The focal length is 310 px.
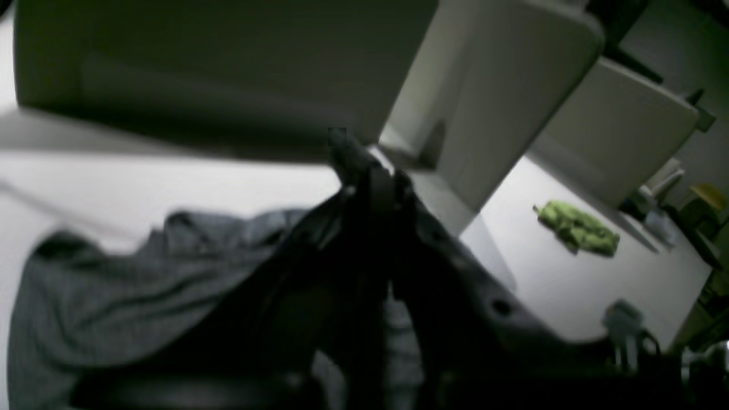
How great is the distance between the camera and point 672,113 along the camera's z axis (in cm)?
101.6

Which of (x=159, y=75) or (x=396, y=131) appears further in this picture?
(x=396, y=131)

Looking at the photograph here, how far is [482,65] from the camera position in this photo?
0.729m

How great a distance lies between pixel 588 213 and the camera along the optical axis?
37.07 inches

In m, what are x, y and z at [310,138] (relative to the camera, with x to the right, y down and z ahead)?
(-0.144, -0.167, 0.735)

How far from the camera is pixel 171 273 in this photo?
0.367 m

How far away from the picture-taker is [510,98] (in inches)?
27.20

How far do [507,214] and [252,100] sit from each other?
67.7 cm

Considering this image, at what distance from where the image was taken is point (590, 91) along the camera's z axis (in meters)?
1.180

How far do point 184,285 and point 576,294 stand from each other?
0.714 m

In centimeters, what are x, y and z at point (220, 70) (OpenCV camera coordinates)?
(-27.9, -25.5, 57.0)

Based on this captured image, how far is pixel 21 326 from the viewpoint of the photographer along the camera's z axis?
0.915 ft

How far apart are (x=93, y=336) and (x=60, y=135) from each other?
1.232 feet

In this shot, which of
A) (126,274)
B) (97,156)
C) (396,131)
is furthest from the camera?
(396,131)

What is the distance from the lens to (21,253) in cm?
32.8

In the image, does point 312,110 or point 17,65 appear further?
point 312,110

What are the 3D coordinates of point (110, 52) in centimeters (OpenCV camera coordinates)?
(-41.7, -24.9, 48.8)

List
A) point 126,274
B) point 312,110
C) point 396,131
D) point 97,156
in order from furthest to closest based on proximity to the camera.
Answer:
point 396,131 → point 312,110 → point 97,156 → point 126,274

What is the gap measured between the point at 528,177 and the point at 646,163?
42.9 centimetres

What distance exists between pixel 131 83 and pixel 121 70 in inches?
0.96

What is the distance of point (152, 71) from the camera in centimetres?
52.8

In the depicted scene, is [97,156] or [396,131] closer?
[97,156]

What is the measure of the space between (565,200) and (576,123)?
0.406 meters
